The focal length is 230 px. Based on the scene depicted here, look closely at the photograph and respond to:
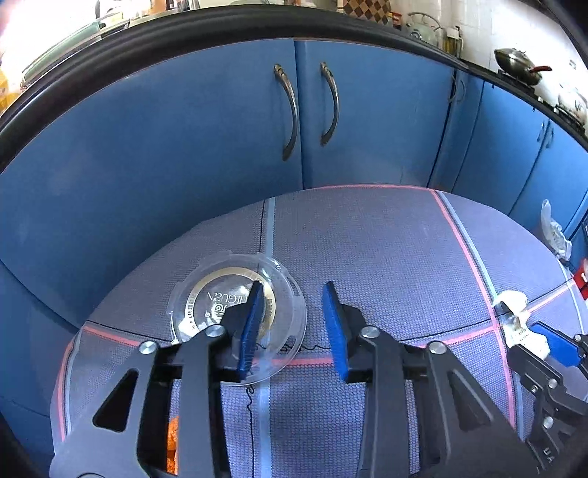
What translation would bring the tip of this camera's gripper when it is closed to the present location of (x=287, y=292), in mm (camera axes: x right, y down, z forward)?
(-3, -1, 1)

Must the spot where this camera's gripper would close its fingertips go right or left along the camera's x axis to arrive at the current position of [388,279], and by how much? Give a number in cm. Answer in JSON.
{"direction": "right", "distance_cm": 6.4}

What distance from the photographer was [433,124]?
54.2 centimetres

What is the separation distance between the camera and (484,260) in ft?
0.460

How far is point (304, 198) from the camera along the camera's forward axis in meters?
0.197

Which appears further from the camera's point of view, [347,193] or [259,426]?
[347,193]

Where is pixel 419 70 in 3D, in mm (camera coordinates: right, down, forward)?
(269, -352, 331)

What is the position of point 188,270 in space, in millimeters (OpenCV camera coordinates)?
(-76, 25, 151)

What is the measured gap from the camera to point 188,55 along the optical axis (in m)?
0.119

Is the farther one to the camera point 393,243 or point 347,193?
point 347,193

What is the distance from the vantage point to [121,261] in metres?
0.171

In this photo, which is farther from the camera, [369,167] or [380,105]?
[369,167]

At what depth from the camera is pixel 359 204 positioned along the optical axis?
18.8cm

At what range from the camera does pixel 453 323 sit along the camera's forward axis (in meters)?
0.113

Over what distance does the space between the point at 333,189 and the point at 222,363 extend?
172 mm

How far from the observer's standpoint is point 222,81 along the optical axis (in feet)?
0.498

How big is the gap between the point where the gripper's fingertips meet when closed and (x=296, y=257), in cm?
3.2

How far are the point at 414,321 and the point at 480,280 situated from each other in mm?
74

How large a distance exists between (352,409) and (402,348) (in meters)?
0.055

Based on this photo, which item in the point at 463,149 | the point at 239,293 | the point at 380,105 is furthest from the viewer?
the point at 463,149

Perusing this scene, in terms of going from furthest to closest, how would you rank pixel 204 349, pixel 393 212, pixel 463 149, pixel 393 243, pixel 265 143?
pixel 463 149
pixel 265 143
pixel 393 212
pixel 393 243
pixel 204 349

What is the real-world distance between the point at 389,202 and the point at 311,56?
17.5 centimetres

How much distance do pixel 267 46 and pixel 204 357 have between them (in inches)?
9.15

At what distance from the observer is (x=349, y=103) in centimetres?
26.6

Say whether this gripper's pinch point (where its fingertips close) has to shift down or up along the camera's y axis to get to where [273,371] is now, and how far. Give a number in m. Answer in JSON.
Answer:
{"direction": "down", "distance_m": 0.037}

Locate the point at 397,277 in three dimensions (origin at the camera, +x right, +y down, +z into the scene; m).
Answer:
(0.071, 0.028, 0.141)

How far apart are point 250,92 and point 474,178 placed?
1248mm
